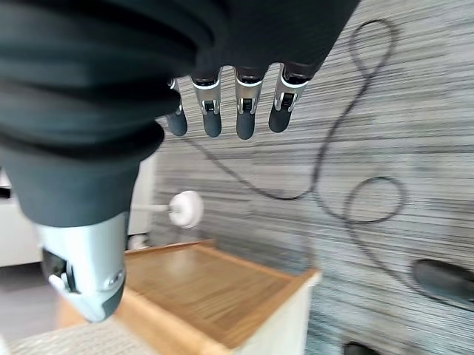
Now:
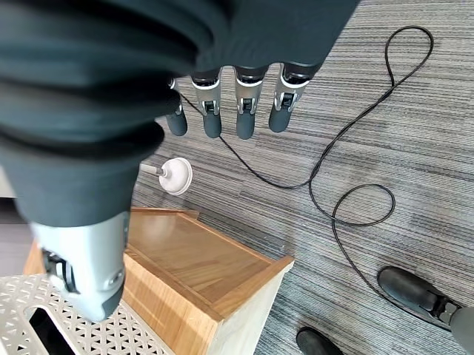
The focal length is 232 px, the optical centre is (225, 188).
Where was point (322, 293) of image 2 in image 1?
[357, 302]
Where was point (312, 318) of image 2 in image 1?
[354, 331]
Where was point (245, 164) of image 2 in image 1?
[247, 184]
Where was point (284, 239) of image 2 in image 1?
[302, 252]
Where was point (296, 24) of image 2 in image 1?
on the gripper
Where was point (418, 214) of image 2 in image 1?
[431, 197]
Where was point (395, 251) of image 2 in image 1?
[419, 241]
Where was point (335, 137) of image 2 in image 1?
[326, 140]
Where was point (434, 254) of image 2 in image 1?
[461, 236]
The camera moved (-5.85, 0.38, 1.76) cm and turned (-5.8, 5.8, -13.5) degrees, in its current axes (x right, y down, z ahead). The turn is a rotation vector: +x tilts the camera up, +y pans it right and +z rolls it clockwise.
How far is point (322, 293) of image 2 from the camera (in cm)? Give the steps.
In image 1: (357, 302)
Lens distortion: small
With the camera's turn undone = (357, 302) rotated by (5.8, -5.8, 13.5) degrees = (298, 292)
Disparity in x = 298 − 322 = -24 px
Pixels from centre = 298 − 225 = 73 px
Depth = (focal length × move right − pixels from centre × move ahead) ÷ disparity = (232 × (-5.85) − 73 × 1.76) ÷ (-24) = (-1357.2 − 128.48) ÷ (-24) = -1485.68 ÷ (-24) = 61.9 cm
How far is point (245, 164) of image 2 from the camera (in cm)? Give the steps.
In image 1: (247, 184)
Lens distortion: small
With the camera's turn undone = (247, 184) rotated by (5.8, -5.8, 13.5) degrees = (227, 163)
Disparity in x = 227 − 245 = -18 px
Pixels from centre = 227 − 225 = 2 px
Depth = (focal length × move right − pixels from centre × move ahead) ÷ disparity = (232 × (-5.85) − 2 × 1.76) ÷ (-18) = (-1357.2 − 3.52) ÷ (-18) = -1360.72 ÷ (-18) = 75.6 cm
